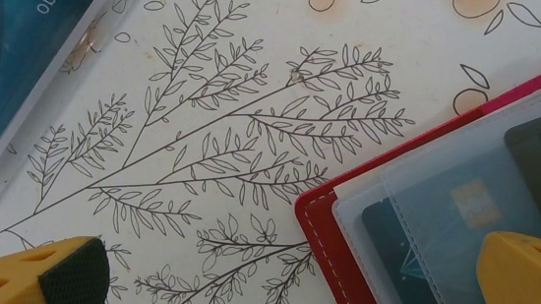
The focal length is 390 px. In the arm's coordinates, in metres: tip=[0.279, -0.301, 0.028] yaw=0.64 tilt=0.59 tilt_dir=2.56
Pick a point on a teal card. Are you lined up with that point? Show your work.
Teal card: pixel (23, 22)
Going straight down, the gripper lands at: (305, 239)
Offset right in the image ≈ -0.084 m
Offset up in the image ≈ 0.068 m
Image right, in the arm's axes = (cos(yaw), sin(yaw)) = (cos(0.64), sin(0.64)) = (0.802, 0.597)
Image up, in the arm's axes = (-sin(yaw), cos(yaw)) = (-0.597, 0.802)
Move = offset right × image right + offset up × image up = -0.084 × (0.802, 0.597) + 0.068 × (-0.597, 0.802) = (-0.108, 0.004) m
Goal = tip + move = (0.279, -0.301) + (-0.108, 0.004) = (0.171, -0.297) m
Distance to move = √((-0.108)² + 0.004²) = 0.108 m
Lined up (within 0.02 m)? 0.108 ≥ 0.02, so no
